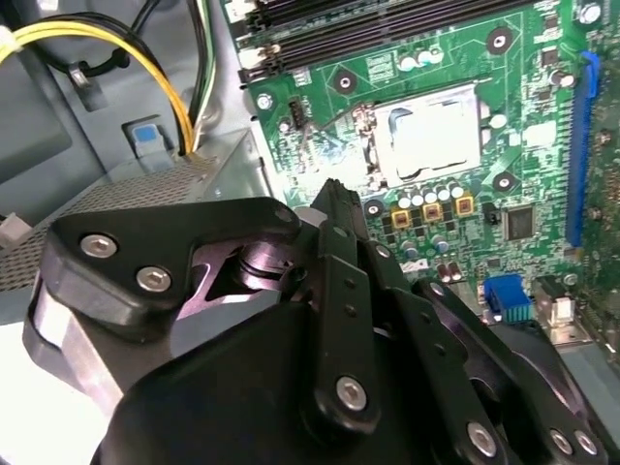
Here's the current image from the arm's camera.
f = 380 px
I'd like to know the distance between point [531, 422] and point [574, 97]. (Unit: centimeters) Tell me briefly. ~17.5 centimeters
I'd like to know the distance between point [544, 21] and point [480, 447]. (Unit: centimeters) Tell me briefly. ~19.2 centimeters
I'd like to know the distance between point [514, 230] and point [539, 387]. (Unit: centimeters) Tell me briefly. ~15.7 centimeters
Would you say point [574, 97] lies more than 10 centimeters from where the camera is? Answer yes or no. yes
